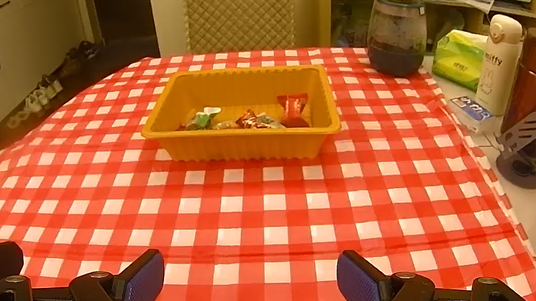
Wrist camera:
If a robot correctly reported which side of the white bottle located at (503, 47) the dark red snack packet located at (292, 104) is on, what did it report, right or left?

Left.

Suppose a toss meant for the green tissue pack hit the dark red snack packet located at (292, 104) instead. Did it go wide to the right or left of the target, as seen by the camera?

Left.

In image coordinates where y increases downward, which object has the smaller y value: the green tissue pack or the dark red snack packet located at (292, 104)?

The green tissue pack.

